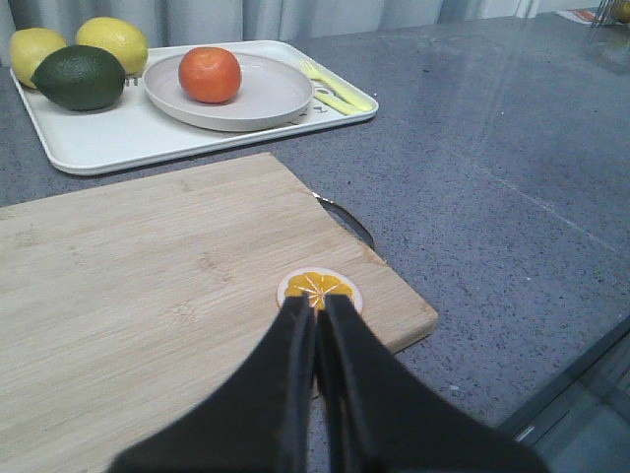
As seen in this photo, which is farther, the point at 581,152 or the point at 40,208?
the point at 581,152

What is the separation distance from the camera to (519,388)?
31.2cm

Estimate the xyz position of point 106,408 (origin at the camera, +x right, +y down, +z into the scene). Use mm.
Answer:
(-108, 100, 252)

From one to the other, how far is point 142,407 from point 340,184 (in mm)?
283

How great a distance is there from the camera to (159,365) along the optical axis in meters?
0.276

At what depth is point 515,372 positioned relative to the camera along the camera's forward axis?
0.321m

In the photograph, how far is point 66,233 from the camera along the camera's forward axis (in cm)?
35.2

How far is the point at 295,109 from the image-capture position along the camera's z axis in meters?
0.535

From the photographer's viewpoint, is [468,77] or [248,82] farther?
[468,77]

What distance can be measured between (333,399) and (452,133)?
55.0 centimetres

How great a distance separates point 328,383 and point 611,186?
549 millimetres

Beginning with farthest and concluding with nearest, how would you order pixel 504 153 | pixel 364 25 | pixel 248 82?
pixel 364 25 > pixel 248 82 > pixel 504 153

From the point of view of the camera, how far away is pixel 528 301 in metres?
0.378

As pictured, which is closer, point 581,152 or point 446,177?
point 446,177

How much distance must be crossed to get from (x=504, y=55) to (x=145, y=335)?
0.837 metres

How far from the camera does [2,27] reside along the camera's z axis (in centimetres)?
57.8

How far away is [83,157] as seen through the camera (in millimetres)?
454

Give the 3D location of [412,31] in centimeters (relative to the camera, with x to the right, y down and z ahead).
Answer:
(19.2, -36.1, 95.7)

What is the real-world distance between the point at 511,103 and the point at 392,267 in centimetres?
43.6

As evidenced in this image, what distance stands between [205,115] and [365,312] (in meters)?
0.283

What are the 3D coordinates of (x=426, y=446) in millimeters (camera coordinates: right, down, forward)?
(14, 29, 61)

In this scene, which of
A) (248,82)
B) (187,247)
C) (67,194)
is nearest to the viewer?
(187,247)

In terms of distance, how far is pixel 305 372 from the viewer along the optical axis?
97mm
